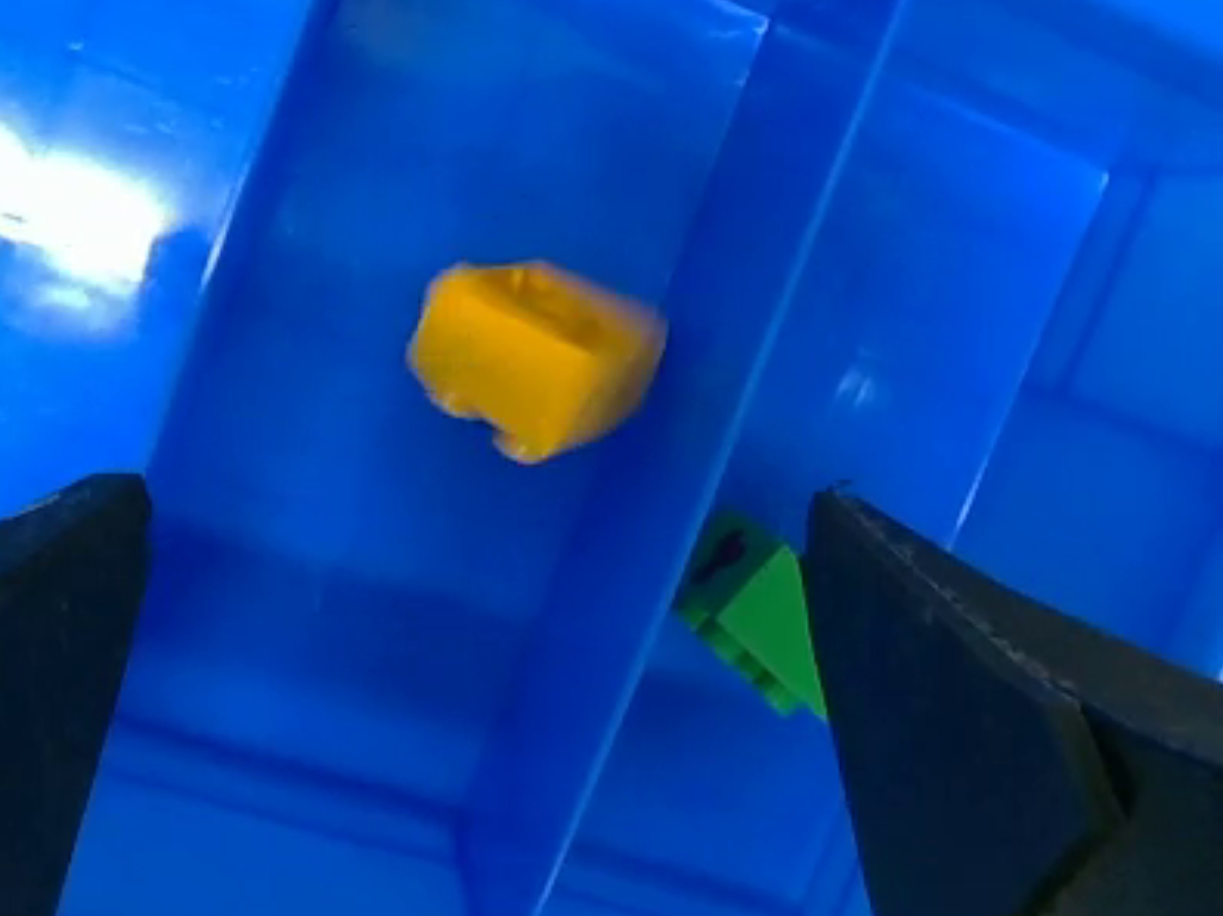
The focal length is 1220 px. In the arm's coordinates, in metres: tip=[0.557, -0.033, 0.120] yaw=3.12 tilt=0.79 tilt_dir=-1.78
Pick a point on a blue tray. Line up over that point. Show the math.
Blue tray: at (54, 20)
Where the gripper would land: (402, 415)
Gap right in the picture ≈ -0.063 m
Gap up in the picture ≈ 0.073 m
Picture right, in the arm's axes = (cos(yaw), sin(yaw)) = (cos(3.12), sin(3.12)) = (-1.000, 0.022)
Picture up, in the arm's axes = (-sin(yaw), cos(yaw)) = (-0.022, -1.000)
Move = gap right × picture right + gap up × picture up = -0.063 × (-1.000, 0.022) + 0.073 × (-0.022, -1.000) = (0.061, -0.074) m
Target = tip + move = (0.557, -0.033) + (0.061, -0.074) = (0.618, -0.107) m
Length of the move = √(0.061² + (-0.074)²) = 0.096 m
Lined up before the move (within 0.02 m)? 0.096 ≥ 0.02, so no
